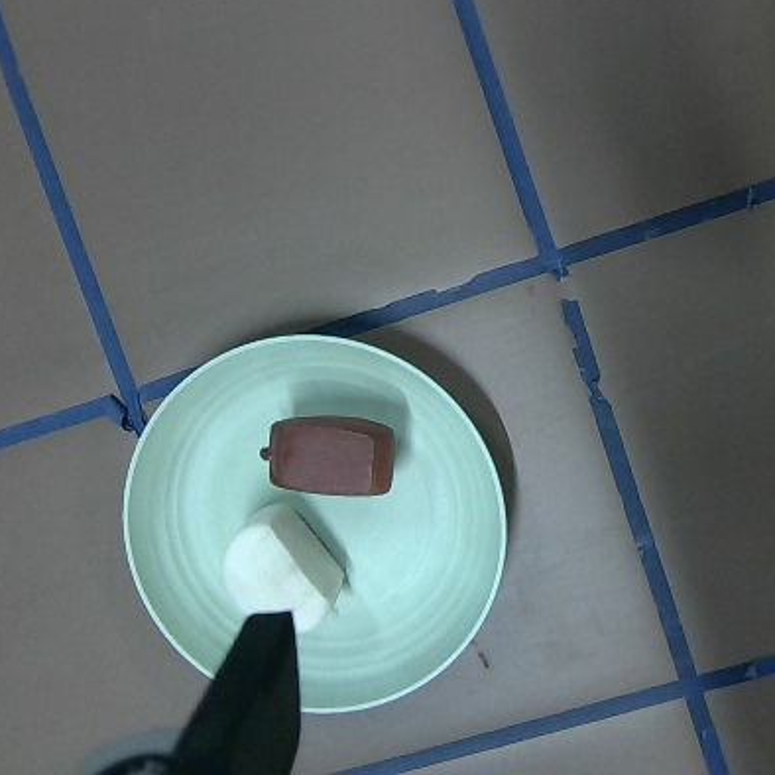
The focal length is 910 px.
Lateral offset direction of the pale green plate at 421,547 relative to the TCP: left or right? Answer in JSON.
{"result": "left"}

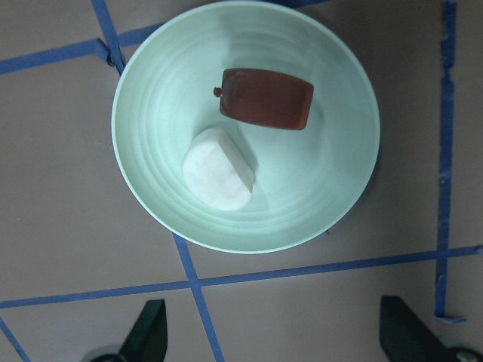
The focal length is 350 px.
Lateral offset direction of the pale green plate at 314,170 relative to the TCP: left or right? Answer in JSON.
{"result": "right"}

